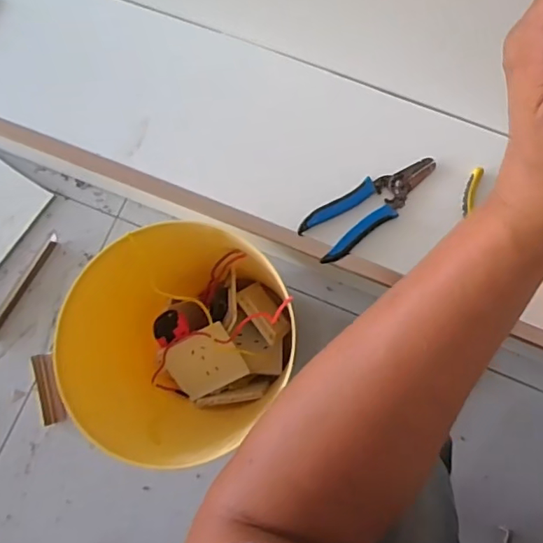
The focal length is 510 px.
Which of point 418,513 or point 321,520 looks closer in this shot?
point 321,520

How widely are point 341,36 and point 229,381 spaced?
54.9 cm

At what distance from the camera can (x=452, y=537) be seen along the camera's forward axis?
409 mm

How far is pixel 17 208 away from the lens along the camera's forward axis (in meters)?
0.922

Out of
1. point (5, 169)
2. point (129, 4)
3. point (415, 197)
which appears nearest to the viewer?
point (415, 197)

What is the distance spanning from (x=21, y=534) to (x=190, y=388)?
32.7cm

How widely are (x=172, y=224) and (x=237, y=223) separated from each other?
0.244ft

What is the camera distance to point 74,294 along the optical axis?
21.55 inches

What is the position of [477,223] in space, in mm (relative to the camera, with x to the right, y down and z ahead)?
(103, -24, 242)

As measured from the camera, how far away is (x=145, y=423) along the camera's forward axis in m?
0.598

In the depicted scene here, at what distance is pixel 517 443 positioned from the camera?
2.347 ft

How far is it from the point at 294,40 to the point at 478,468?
2.230ft

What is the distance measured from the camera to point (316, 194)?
0.733 metres

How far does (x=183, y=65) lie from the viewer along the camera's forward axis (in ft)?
2.139

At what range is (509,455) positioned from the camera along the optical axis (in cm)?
71.6

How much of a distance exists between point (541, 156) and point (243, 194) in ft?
1.796

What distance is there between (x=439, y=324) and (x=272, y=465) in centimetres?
11.3

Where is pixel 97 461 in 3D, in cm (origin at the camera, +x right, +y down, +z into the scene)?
(-24.2, 26.9, 81.3)

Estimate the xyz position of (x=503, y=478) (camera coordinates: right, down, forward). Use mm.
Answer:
(328, 287, 710)

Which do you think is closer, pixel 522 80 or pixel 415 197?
pixel 522 80

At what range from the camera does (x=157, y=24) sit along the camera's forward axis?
63.5 cm

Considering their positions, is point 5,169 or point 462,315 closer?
point 462,315

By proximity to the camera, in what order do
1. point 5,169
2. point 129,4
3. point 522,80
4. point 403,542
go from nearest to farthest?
point 522,80, point 403,542, point 129,4, point 5,169
